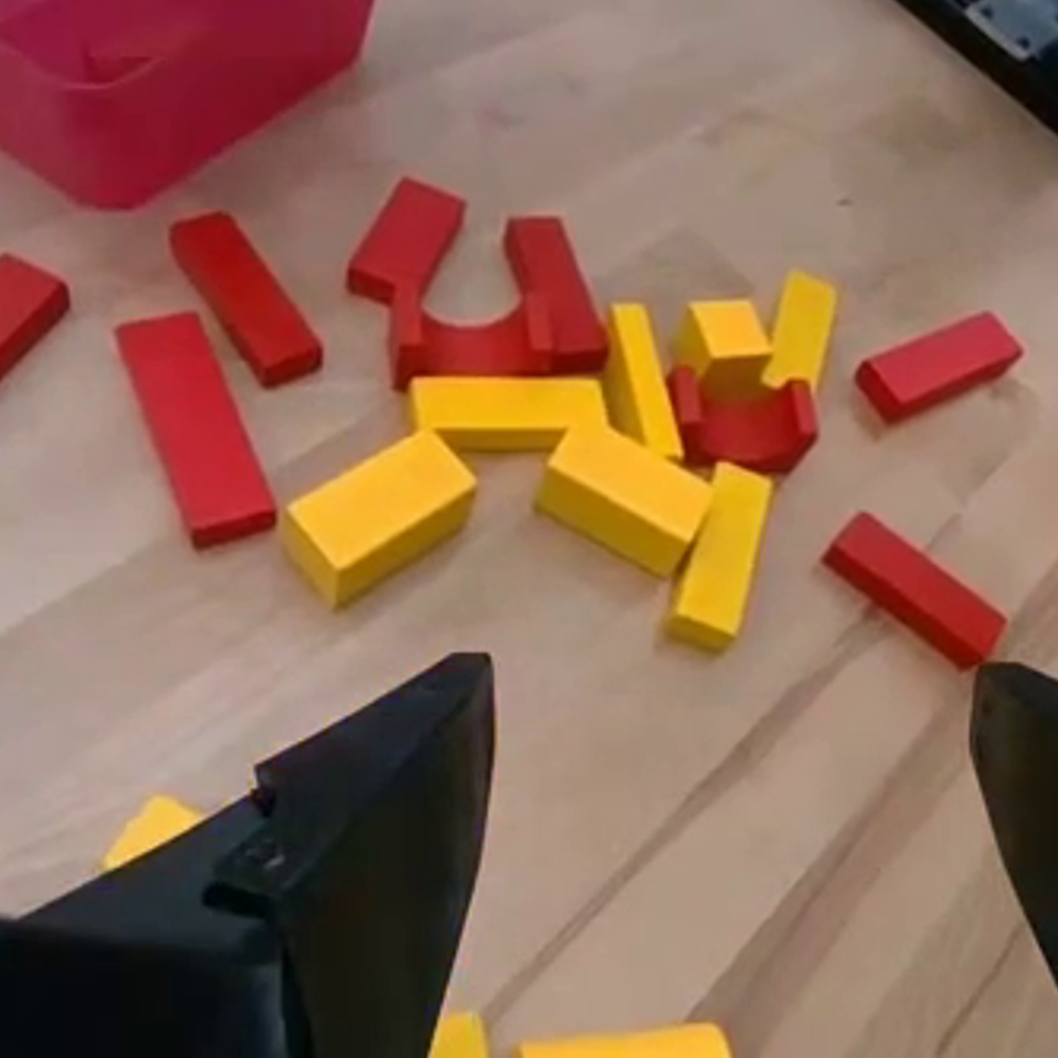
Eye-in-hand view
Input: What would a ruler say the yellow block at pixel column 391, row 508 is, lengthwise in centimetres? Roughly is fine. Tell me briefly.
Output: I'd guess 7 cm.
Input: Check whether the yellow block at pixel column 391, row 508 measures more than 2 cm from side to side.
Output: yes
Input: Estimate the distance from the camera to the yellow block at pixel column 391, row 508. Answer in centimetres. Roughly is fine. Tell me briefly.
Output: I'd estimate 35 cm.
